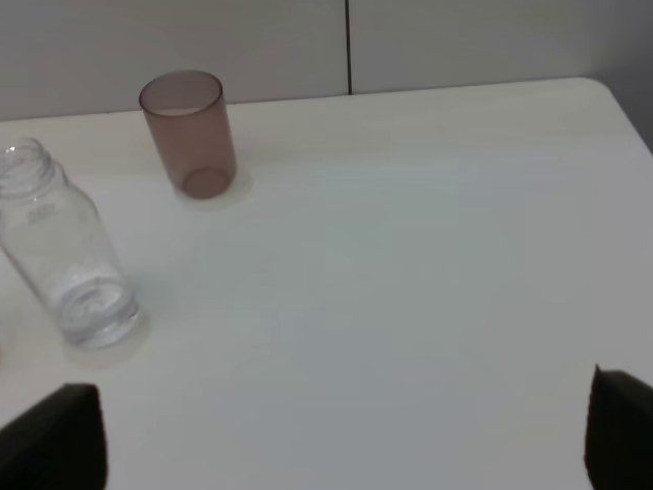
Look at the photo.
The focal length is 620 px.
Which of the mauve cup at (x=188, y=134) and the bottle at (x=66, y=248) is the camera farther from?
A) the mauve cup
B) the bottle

A

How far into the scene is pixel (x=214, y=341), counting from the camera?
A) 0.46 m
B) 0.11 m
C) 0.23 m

A

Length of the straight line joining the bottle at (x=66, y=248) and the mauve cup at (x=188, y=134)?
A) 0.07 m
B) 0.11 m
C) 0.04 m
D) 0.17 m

D

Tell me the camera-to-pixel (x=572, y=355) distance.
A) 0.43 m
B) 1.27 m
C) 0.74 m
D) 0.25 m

A

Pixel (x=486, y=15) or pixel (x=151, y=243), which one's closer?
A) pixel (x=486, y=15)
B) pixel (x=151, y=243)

B

